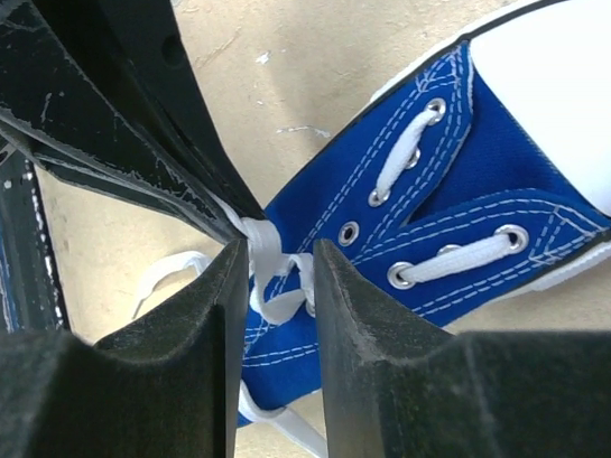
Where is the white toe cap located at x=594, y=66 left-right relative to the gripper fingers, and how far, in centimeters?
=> 8.7 cm to the right.
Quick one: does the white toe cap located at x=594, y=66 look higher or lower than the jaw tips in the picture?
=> Higher.
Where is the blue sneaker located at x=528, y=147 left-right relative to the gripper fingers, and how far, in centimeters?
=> 7.2 cm to the right.
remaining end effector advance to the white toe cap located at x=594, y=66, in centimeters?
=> 3.0 cm.
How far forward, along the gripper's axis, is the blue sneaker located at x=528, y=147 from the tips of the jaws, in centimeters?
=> 1.7 cm.
